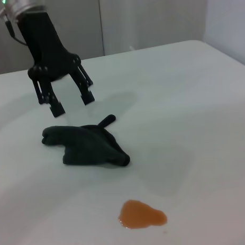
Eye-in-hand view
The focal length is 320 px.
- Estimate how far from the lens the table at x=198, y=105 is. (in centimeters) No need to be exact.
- I'd say 57 centimeters.
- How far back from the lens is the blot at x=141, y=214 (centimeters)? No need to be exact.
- Somewhere near 38 centimeters.
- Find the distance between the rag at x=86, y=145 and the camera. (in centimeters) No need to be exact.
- Around 45 centimeters.
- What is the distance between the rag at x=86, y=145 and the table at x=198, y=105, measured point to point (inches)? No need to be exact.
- Around 9 inches, point to point.
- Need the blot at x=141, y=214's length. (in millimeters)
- Roughly 53 millimeters.
